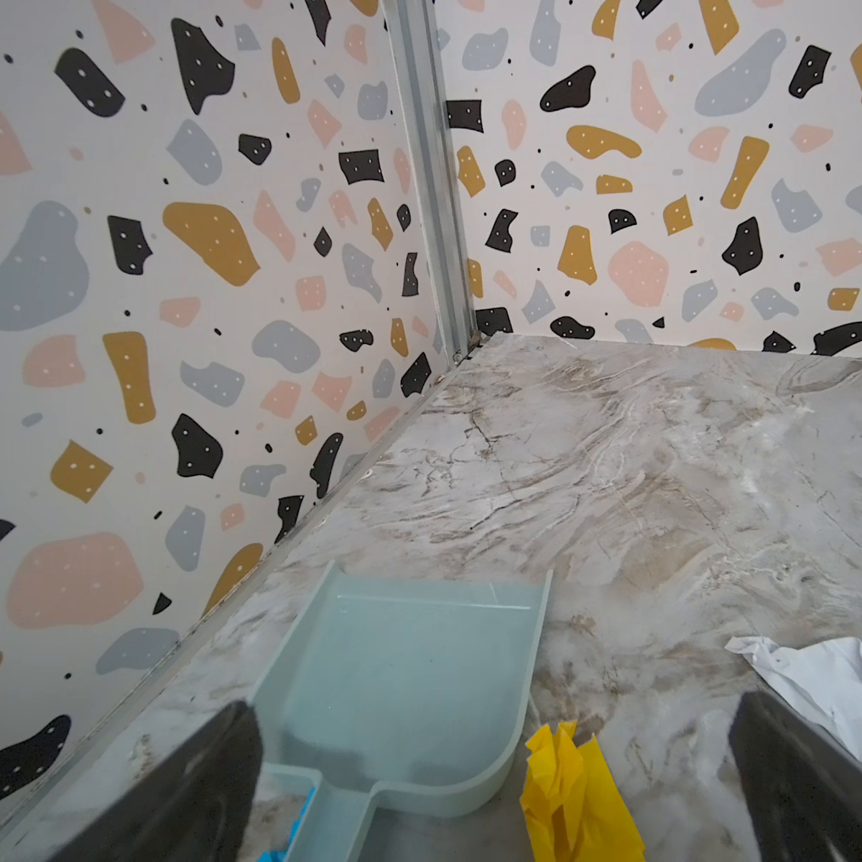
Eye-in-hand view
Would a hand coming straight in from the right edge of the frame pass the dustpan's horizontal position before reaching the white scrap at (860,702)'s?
no
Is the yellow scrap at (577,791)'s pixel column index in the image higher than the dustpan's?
yes
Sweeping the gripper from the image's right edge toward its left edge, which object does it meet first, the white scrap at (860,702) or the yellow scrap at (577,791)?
the white scrap
